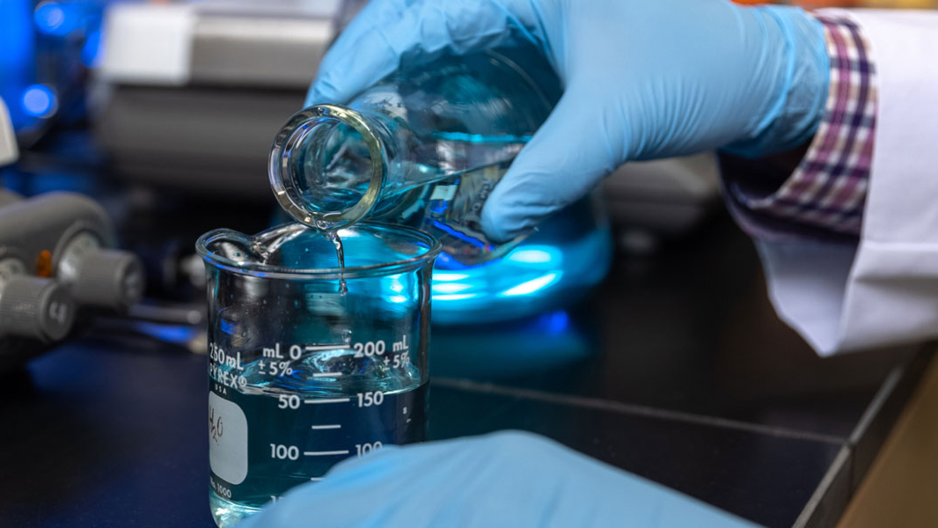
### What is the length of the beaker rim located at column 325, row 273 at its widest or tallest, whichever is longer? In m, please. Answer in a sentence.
The span of the beaker rim located at column 325, row 273 along its longest direction is 0.069 metres.

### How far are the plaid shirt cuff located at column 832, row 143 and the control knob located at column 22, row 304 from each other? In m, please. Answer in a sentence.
Measured in 3D, the distance from the plaid shirt cuff located at column 832, row 143 to the control knob located at column 22, row 304 is 0.319 metres.

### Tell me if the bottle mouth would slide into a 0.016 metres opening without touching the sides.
no

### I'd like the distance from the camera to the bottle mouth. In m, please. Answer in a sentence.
In this image, the depth of the bottle mouth is roughly 0.495 metres.

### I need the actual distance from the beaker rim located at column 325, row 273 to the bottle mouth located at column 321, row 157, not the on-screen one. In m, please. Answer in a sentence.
The distance of the beaker rim located at column 325, row 273 from the bottle mouth located at column 321, row 157 is about 0.066 metres.

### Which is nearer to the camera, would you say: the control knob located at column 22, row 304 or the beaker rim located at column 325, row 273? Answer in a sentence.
From the camera's viewpoint, the closer of the control knob located at column 22, row 304 and the beaker rim located at column 325, row 273 is the beaker rim.

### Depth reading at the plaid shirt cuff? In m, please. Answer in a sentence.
The range from the camera to the plaid shirt cuff is 0.618 metres.

